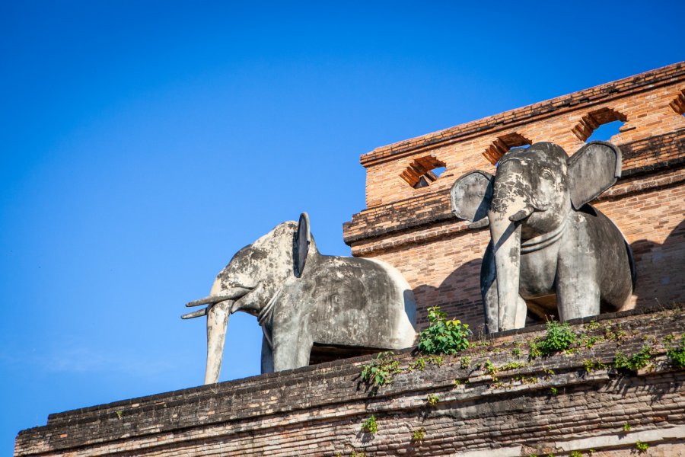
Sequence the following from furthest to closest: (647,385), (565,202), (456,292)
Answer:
1. (456,292)
2. (565,202)
3. (647,385)

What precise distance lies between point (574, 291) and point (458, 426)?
369 centimetres

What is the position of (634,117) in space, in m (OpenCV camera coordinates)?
(3.71, -1.41, 28.30)

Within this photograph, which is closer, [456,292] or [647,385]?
[647,385]

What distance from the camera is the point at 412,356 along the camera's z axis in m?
20.6

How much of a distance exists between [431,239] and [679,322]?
470 inches

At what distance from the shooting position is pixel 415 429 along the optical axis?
1973 cm

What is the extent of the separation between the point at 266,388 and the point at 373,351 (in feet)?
13.2

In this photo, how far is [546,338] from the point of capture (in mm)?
19078

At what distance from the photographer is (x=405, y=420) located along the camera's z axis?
19.9 metres

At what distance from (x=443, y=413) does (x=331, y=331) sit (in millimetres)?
5687

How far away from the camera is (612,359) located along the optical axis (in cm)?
1817

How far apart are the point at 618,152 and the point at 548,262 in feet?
4.71

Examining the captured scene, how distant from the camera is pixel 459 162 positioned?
101 ft

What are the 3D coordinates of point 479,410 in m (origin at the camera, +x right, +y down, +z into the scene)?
(1.18, 1.57, 19.20)

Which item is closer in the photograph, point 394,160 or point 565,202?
point 565,202

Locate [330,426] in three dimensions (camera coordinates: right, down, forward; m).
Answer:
(-0.11, 1.83, 20.67)

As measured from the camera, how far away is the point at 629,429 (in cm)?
1783

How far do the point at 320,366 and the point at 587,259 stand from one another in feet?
10.0

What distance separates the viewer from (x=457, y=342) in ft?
66.1

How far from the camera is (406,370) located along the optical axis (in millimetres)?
20328

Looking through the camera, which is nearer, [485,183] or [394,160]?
[485,183]

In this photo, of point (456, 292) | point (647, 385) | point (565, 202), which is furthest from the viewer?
point (456, 292)
